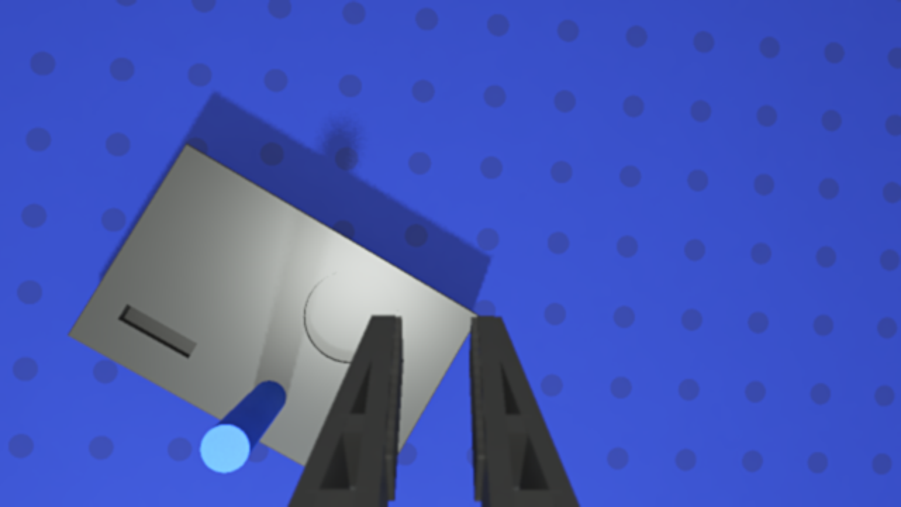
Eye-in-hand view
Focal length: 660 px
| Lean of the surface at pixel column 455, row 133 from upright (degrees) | 90 |
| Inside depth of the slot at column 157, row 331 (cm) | 0.5 |
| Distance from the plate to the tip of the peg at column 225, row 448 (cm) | 5.6 |
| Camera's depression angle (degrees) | 85 |
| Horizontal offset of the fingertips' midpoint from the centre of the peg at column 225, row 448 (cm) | 5.4 |
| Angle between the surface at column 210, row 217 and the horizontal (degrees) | 0 |
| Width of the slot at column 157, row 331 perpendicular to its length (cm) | 0.5 |
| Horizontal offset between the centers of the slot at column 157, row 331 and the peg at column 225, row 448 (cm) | 3.9 |
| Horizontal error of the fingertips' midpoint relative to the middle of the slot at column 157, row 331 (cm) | 8.0 |
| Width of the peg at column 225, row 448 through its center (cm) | 1.1 |
